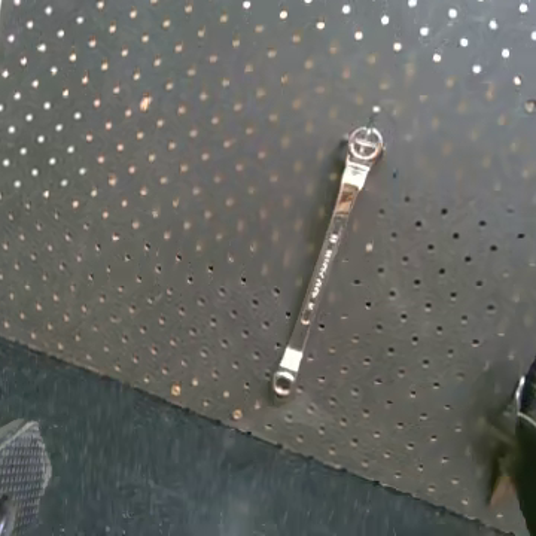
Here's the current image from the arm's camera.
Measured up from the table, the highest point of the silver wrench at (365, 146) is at 23.8 cm.
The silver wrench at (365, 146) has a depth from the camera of 31.4 cm.
